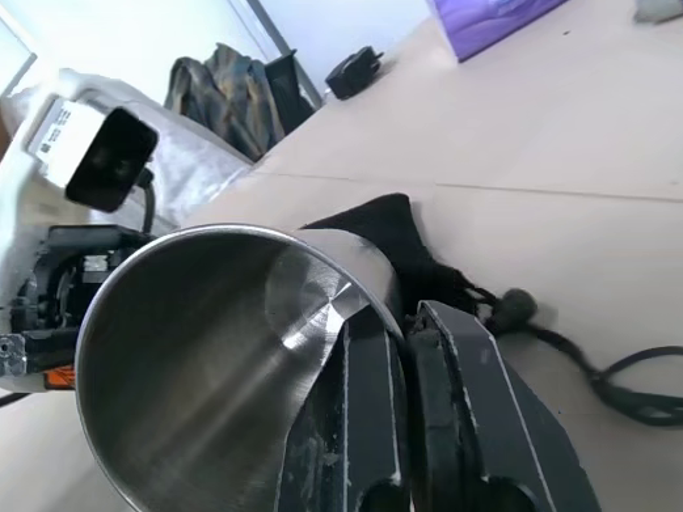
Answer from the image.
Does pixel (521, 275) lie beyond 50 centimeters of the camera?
No.
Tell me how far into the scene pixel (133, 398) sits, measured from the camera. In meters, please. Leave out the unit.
0.103
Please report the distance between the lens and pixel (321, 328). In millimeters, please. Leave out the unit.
153
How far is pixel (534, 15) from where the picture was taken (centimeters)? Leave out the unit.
42.9
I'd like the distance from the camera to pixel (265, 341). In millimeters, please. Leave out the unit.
148
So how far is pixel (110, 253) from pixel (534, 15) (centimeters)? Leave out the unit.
38.9
